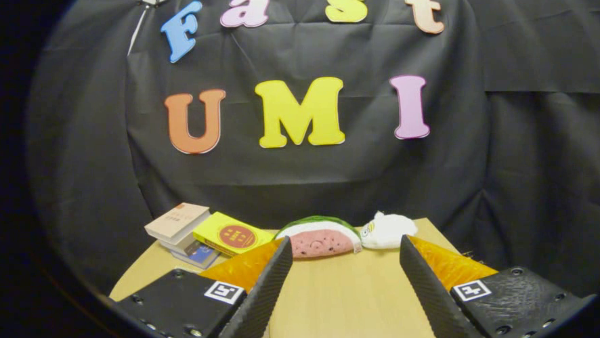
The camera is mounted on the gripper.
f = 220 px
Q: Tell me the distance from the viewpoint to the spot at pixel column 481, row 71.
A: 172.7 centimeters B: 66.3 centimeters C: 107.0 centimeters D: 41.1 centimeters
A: B
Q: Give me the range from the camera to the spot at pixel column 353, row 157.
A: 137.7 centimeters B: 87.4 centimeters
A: B
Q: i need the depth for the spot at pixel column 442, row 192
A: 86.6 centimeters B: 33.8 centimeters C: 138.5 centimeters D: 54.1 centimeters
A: A
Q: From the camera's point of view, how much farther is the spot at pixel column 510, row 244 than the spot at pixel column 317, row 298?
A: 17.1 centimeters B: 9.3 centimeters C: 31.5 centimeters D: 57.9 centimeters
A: B
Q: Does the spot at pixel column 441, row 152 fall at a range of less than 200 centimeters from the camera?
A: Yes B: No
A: A
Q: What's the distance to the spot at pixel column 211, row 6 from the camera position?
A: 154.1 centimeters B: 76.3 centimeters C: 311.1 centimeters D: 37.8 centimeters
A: B
